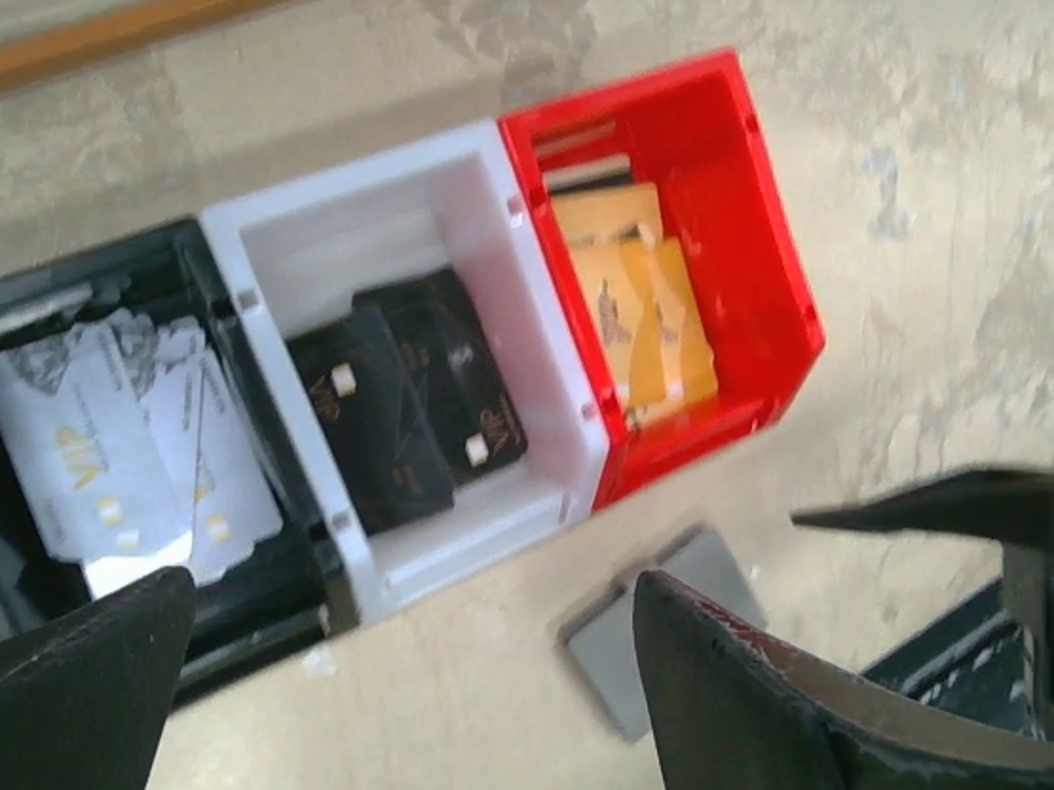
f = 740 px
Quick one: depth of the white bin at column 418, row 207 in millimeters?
347 millimetres

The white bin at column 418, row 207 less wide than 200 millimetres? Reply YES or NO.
YES

